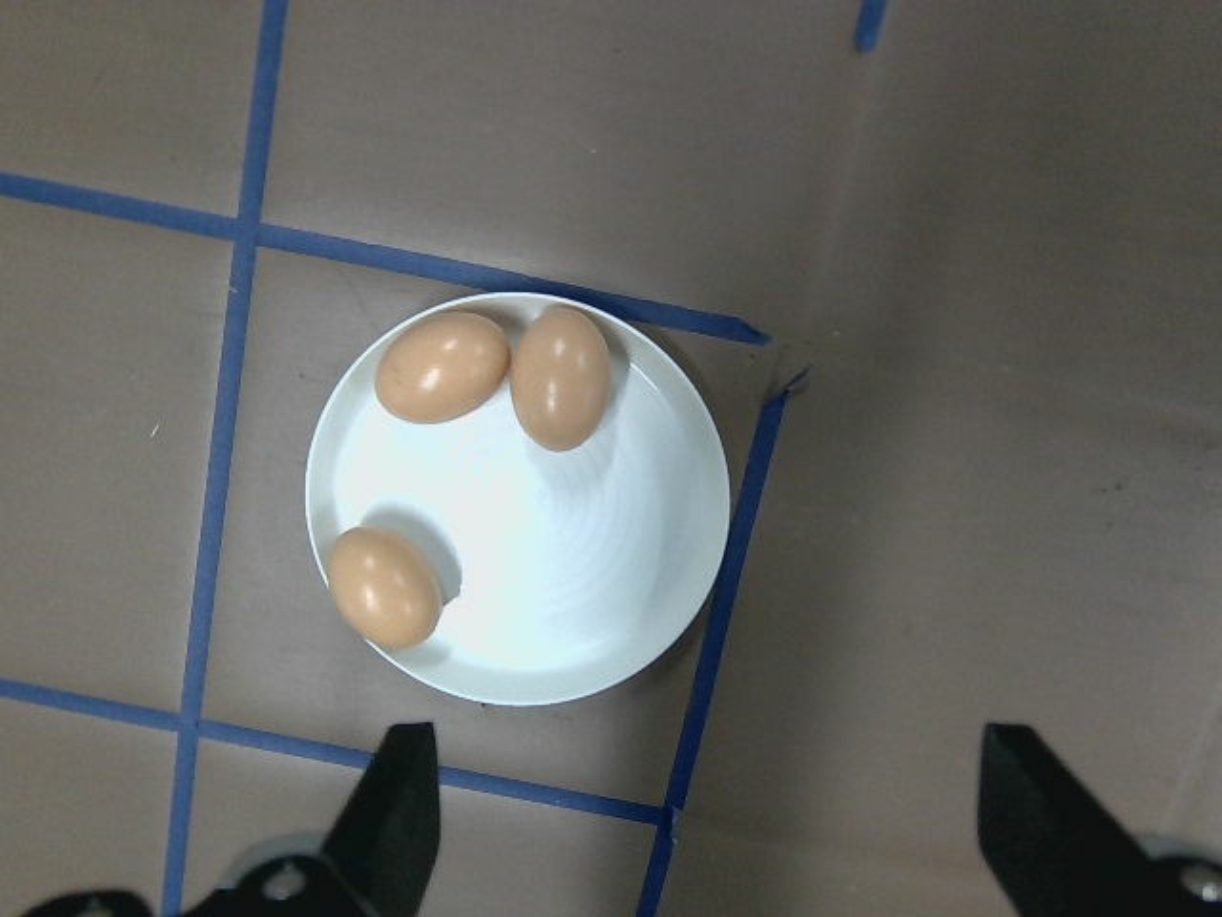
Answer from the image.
Judged by actual dimensions rather than image size, the smaller of the brown egg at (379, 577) and the plate at (575, 558) is the brown egg.
In the photo, the brown egg appears, relative to the plate at (575, 558), more to the left.
